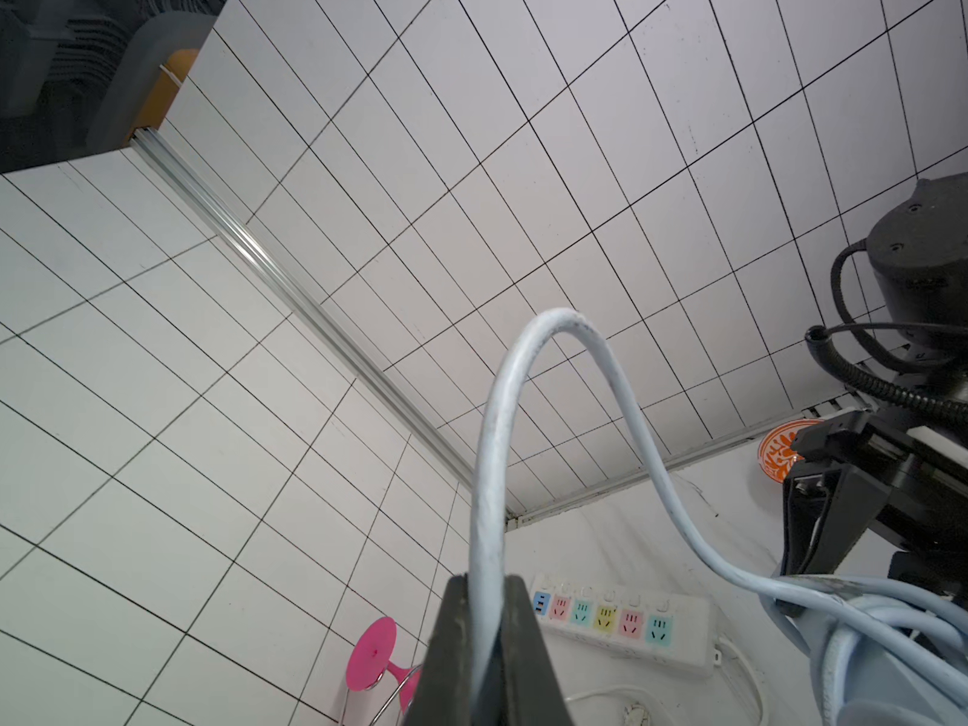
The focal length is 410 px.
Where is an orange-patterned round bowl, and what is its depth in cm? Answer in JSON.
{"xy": [777, 457], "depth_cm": 58.7}
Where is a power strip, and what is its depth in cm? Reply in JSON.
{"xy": [648, 624], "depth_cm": 55.2}
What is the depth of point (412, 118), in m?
0.54
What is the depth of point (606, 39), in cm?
47.0
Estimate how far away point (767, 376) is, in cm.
67.7
